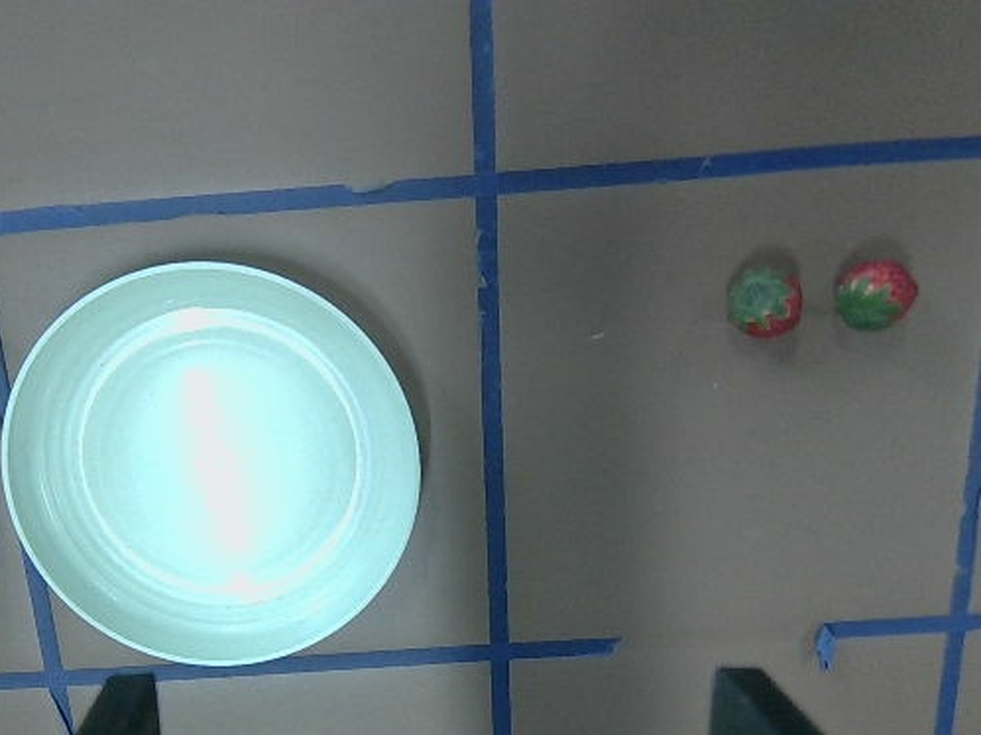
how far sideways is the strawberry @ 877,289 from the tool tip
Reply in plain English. The horizontal offset in the image from the tool tip to the strawberry @ 877,289 is 20.8 centimetres to the right.
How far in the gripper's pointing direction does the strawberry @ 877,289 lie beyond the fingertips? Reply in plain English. Looking down the gripper's axis, the fingertips are behind the strawberry @ 877,289 by 26.9 centimetres.
